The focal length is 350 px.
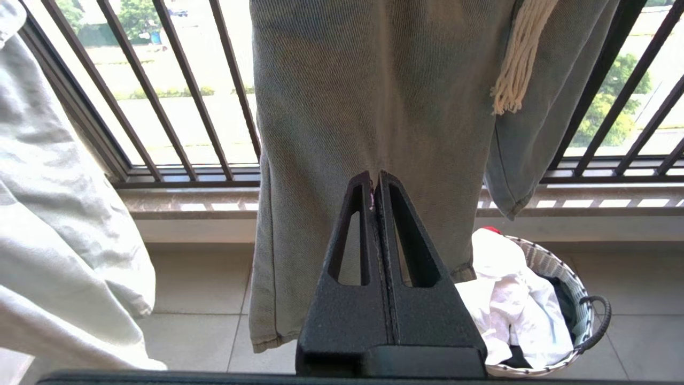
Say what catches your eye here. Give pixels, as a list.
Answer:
- laundry basket (574, 284)

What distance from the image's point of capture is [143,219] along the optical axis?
129.7cm
